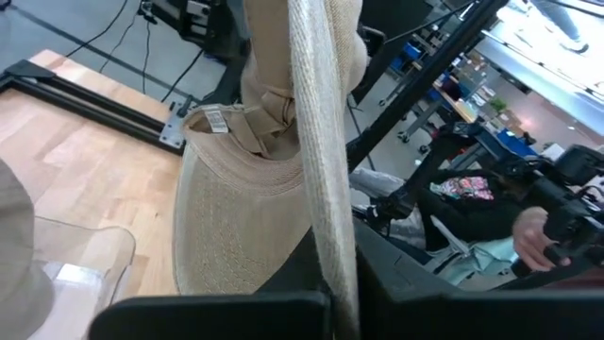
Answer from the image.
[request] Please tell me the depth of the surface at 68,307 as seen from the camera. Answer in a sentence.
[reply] The camera is 0.42 meters from the surface at 68,307.
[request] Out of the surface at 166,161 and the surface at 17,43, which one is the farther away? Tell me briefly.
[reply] The surface at 17,43.
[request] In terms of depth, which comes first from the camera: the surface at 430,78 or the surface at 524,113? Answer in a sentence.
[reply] The surface at 430,78 is closer.
